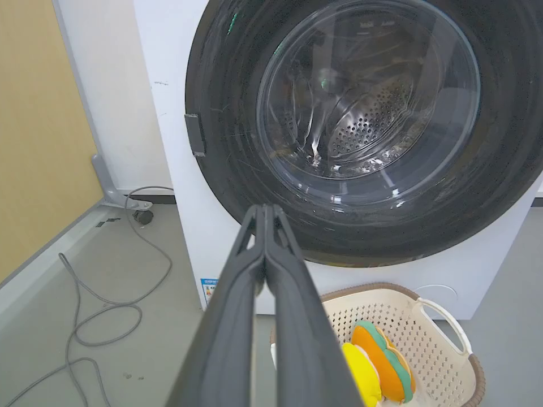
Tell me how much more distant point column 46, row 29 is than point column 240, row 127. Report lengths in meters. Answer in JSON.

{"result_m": 0.341}

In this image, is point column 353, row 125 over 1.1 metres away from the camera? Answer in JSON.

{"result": false}

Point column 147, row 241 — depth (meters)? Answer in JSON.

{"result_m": 0.959}

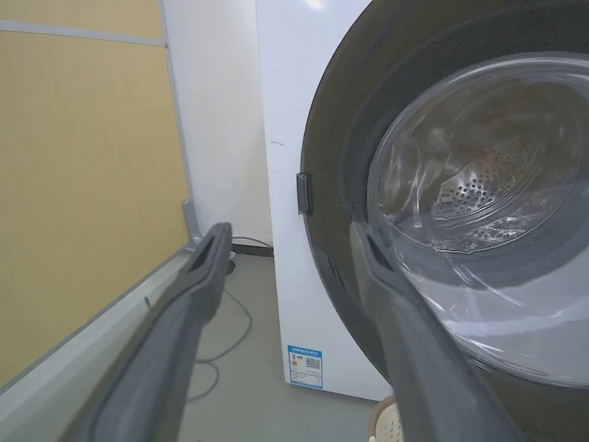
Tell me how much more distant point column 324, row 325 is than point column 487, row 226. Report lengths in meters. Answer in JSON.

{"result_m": 0.098}

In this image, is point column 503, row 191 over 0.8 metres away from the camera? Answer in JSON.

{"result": false}

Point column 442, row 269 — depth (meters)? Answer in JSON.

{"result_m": 0.470}

